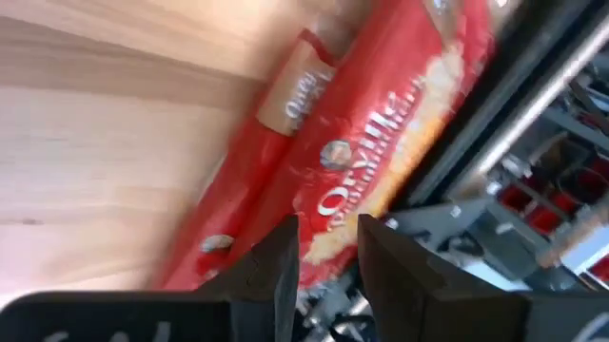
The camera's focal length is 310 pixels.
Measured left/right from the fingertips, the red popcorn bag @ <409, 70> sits 1.2 in right.
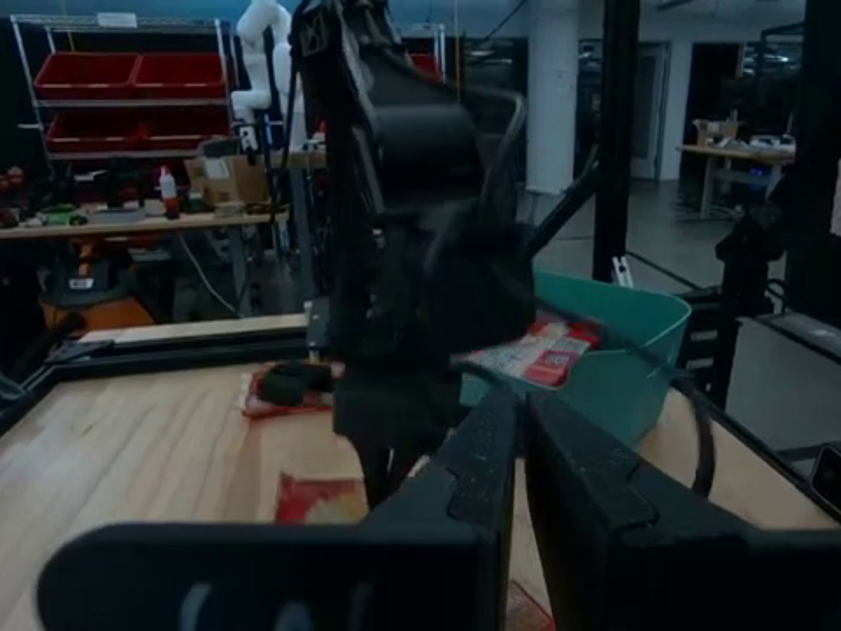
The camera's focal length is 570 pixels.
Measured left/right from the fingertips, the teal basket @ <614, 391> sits 4.3 in right.
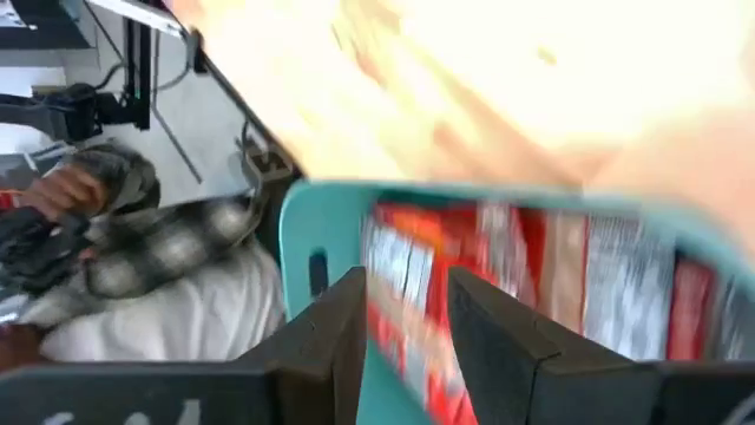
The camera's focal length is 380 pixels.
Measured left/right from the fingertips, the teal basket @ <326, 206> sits 2.0 in left.
